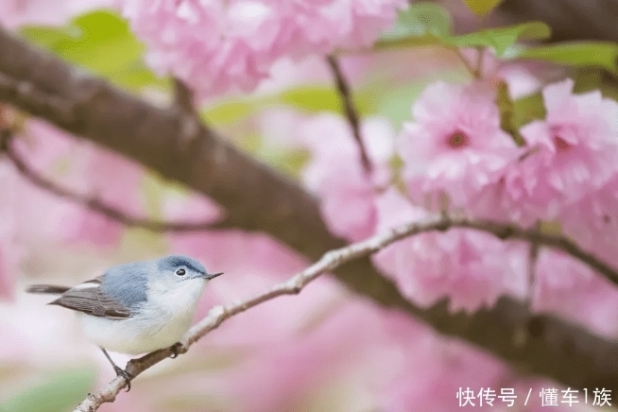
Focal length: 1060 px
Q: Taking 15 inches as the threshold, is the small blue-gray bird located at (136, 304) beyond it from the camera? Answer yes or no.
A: yes
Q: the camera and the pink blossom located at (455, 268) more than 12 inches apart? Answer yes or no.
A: yes
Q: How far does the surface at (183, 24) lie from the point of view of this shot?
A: 22.0 inches
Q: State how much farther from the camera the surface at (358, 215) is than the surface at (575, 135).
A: 6.0 inches
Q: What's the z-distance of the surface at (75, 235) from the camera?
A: 31.5 inches
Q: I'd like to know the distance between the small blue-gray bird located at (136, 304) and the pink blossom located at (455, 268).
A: 7.5 inches
